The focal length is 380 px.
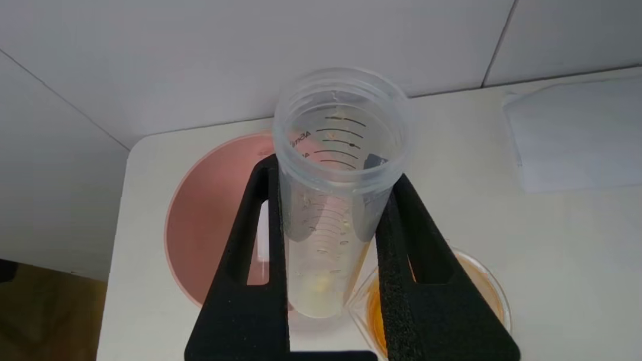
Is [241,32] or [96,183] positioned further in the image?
[96,183]

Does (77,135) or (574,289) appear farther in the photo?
(77,135)

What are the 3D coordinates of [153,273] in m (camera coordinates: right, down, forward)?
(-0.165, 0.092, 0.364)

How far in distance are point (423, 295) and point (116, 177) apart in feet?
1.684

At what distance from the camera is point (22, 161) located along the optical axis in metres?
0.423

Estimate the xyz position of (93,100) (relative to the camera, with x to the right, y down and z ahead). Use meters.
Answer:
(-0.220, -0.078, 0.353)

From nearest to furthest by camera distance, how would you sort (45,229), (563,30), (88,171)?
(563,30), (88,171), (45,229)

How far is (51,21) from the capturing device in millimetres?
267

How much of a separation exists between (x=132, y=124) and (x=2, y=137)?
0.134m

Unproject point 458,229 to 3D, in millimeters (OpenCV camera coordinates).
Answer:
(119, 42, 340)

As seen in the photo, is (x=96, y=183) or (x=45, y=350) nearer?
(x=96, y=183)

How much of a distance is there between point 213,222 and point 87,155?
21.8cm

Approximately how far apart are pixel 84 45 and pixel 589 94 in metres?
0.444

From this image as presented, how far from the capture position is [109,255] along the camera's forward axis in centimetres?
79.0

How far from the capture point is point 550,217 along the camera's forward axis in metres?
0.333

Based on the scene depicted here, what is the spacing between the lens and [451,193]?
13.89 inches

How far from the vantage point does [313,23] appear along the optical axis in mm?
300

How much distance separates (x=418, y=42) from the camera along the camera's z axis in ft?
1.083

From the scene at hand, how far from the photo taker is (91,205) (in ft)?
1.828

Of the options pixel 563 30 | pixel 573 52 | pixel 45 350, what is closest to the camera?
pixel 563 30

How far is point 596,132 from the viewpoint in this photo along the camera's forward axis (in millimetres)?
353

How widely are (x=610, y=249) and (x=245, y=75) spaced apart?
337mm

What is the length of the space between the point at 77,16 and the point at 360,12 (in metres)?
0.211
